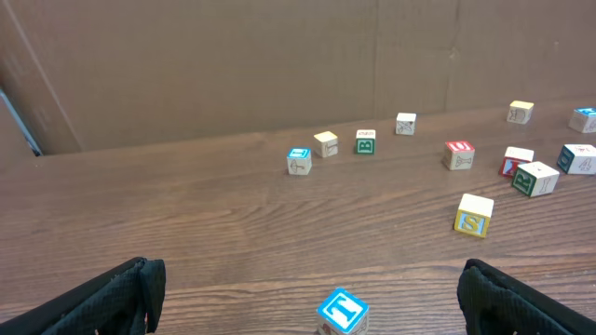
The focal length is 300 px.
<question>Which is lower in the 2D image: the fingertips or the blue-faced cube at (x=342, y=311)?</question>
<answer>the blue-faced cube at (x=342, y=311)</answer>
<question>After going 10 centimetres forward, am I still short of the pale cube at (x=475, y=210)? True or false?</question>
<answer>true</answer>
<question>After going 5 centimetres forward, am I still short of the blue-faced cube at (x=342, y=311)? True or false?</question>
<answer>true</answer>
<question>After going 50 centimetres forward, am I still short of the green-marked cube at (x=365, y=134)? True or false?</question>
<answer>false</answer>
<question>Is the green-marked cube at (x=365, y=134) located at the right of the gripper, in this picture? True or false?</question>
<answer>true</answer>
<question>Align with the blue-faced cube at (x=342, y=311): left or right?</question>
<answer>right</answer>
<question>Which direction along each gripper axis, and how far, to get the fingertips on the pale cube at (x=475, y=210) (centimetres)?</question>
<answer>right by 18.3 centimetres, down by 10.4 centimetres, forward by 19.0 centimetres</answer>
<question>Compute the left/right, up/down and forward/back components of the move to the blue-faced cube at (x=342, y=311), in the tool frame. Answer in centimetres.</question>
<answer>right by 3.3 centimetres, down by 12.6 centimetres, forward by 8.7 centimetres</answer>
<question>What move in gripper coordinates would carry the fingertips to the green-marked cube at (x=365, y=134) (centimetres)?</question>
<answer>right by 10.8 centimetres, down by 9.6 centimetres, forward by 39.8 centimetres</answer>
